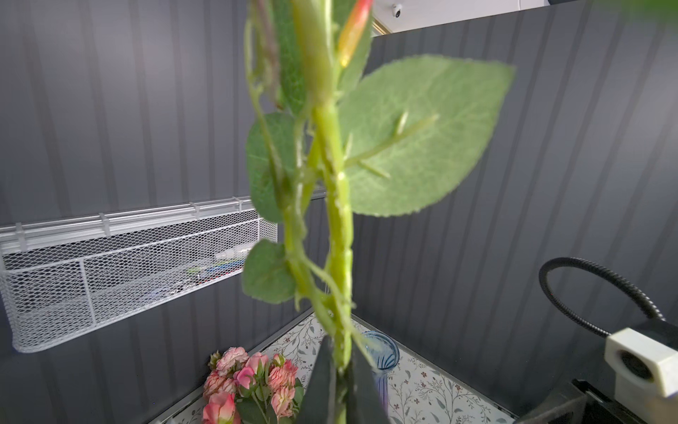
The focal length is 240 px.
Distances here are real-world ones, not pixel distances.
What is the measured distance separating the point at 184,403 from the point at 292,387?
0.278 meters

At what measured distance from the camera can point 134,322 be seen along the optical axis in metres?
0.486

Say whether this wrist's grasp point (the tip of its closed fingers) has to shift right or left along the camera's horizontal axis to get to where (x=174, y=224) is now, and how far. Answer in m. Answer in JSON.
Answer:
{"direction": "left", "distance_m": 0.326}

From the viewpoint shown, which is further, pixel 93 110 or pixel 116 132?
pixel 116 132

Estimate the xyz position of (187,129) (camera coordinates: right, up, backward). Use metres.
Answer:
(-0.305, 0.156, -0.476)

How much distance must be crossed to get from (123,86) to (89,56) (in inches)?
1.82

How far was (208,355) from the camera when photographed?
2.113 feet

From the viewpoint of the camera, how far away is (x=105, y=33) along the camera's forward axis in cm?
35.8

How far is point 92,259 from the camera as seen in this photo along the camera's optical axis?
14.41 inches

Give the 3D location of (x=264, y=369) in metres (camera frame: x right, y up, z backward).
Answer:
(-0.190, -0.372, -0.604)

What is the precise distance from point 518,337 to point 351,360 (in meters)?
0.806

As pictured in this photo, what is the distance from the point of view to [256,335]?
0.775 metres

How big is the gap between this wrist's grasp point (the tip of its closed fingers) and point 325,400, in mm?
30

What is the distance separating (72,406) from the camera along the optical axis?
0.438 meters

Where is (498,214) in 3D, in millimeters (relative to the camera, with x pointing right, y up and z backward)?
(426, -4, -635)

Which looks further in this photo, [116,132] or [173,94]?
[173,94]

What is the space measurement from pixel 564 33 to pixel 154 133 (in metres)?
0.857

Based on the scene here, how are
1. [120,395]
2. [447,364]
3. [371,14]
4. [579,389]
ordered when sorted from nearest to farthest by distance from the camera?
[371,14], [579,389], [120,395], [447,364]

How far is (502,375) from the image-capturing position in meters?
0.694

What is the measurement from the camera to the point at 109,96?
0.379m

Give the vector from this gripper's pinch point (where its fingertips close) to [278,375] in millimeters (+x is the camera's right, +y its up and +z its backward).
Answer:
(-153, -330, -500)

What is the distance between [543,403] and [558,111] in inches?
22.66

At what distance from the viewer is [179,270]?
0.457m

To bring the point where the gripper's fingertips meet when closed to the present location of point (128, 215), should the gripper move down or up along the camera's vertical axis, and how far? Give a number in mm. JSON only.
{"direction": "up", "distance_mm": 46}

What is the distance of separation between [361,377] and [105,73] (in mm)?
536

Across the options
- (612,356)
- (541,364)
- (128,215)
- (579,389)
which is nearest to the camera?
(612,356)

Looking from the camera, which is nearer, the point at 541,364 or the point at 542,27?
the point at 542,27
